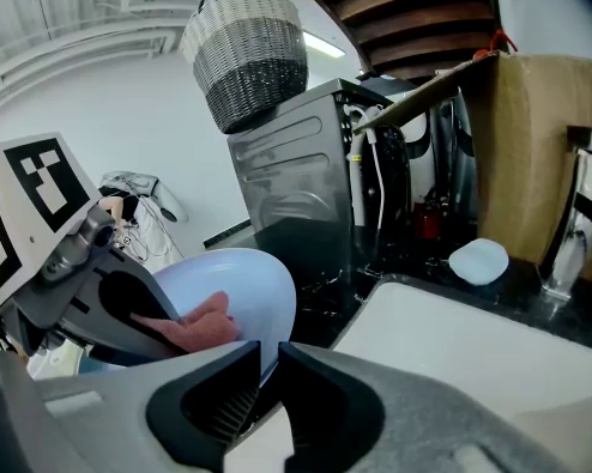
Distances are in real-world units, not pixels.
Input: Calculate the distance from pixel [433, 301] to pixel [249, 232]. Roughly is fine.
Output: 206 cm
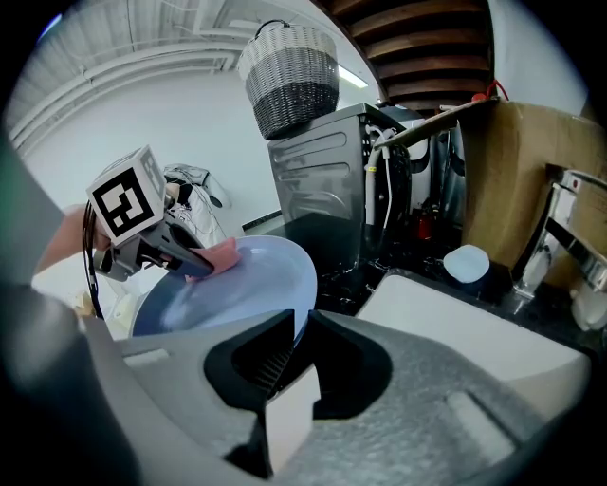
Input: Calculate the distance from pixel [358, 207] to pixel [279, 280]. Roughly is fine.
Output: 37 cm
